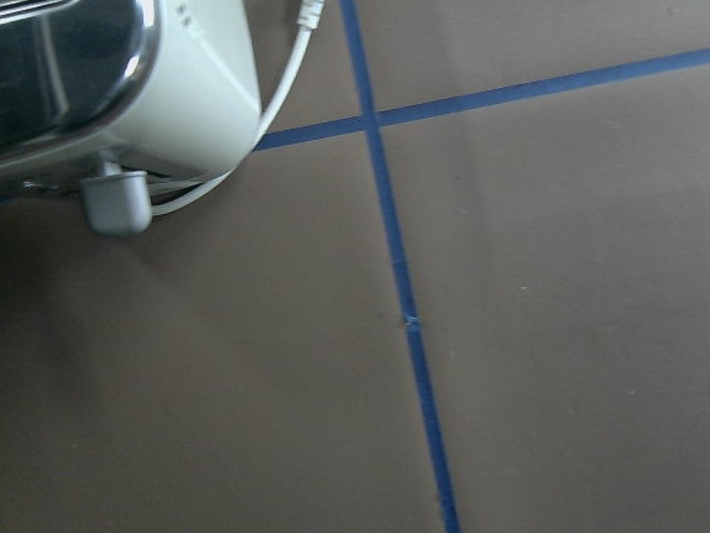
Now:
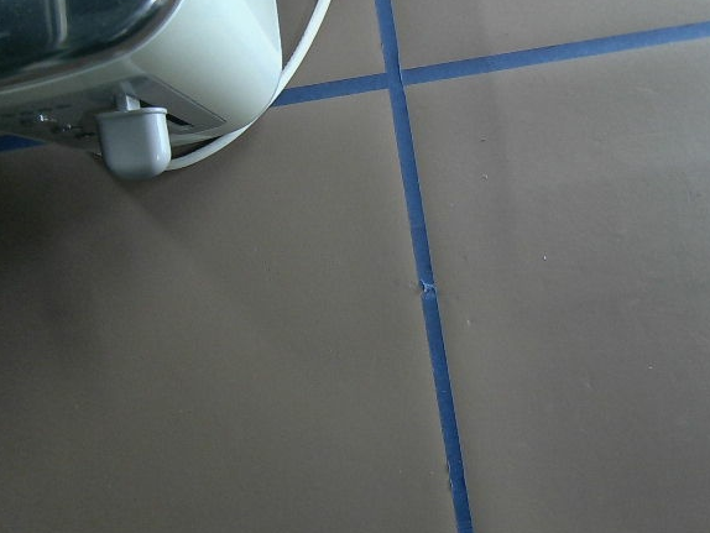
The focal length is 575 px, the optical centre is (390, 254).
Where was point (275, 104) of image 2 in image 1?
[257, 149]
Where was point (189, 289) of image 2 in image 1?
[179, 331]
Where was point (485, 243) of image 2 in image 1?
[465, 274]
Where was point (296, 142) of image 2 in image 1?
[278, 185]
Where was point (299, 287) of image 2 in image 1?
[286, 325]
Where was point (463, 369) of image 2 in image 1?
[448, 398]
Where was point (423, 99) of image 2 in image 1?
[398, 139]
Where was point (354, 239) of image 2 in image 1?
[337, 276]
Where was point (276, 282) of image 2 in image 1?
[263, 321]
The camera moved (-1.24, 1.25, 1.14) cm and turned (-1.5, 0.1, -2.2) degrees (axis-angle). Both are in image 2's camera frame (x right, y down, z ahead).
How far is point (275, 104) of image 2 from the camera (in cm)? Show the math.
In image 1: (257, 149)
Lens distortion: small
Without the rotation = (257, 149) rotated by (1.5, -0.1, 2.2) degrees = (260, 128)
Parallax in y = 128 - 104 = 24 px
Pixels from centre = 128 - 254 = -126 px
Depth = (focal length × move down - pixels from centre × move ahead) / parallax = (575 × 1.25 - (-126) × 1.14) / 24 = (718.75 - (-143.64)) / 24 = 862.39 / 24 = 35.9 cm
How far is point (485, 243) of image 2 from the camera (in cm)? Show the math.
In image 1: (465, 274)
Lens distortion: small
Without the rotation = (465, 274) rotated by (1.5, -0.1, 2.2) degrees = (463, 262)
Parallax in x = 463 - 485 = -22 px
Pixels from centre = 463 - 390 = 73 px
Depth = (focal length × move right - pixels from centre × move ahead) / parallax = (575 × (-1.24) - 73 × 1.14) / (-22) = (-713 - 83.22) / (-22) = -796.22 / (-22) = 36.2 cm
